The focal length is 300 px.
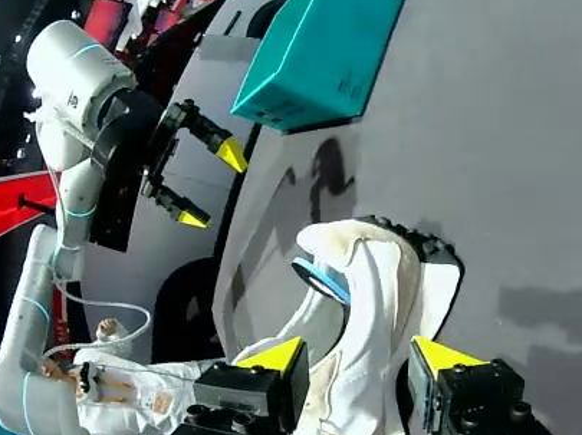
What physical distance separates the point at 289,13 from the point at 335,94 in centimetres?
42.3

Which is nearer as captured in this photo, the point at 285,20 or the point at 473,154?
the point at 473,154

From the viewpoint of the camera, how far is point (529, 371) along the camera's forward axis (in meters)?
0.136

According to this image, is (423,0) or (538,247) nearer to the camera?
(538,247)

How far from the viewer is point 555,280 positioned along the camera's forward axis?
0.138m

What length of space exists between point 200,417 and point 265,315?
19.53 inches

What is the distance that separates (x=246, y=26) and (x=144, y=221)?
1.905 metres

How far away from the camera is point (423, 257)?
221mm

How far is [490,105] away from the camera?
0.216 meters

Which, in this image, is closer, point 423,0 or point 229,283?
point 423,0

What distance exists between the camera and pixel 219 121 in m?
2.503

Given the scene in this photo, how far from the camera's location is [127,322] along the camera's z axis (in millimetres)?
2394

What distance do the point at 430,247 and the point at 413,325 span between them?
0.213ft

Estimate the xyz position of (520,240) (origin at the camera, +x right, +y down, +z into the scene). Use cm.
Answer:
(15.9, 1.5, 16.9)

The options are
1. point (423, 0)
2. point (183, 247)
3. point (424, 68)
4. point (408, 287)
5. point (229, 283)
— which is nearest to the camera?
point (408, 287)

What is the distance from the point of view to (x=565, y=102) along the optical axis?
146 millimetres

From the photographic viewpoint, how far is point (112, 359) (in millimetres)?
1123

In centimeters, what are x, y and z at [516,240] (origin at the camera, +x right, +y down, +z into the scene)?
(15.8, 1.5, 17.3)

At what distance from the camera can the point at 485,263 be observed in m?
0.194

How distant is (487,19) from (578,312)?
0.306 m

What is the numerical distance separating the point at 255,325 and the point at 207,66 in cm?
239.4

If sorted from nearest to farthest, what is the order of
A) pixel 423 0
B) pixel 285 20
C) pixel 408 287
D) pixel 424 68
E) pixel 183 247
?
pixel 408 287, pixel 424 68, pixel 423 0, pixel 285 20, pixel 183 247

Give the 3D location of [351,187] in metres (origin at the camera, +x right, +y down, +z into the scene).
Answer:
(0.078, -0.040, 0.394)
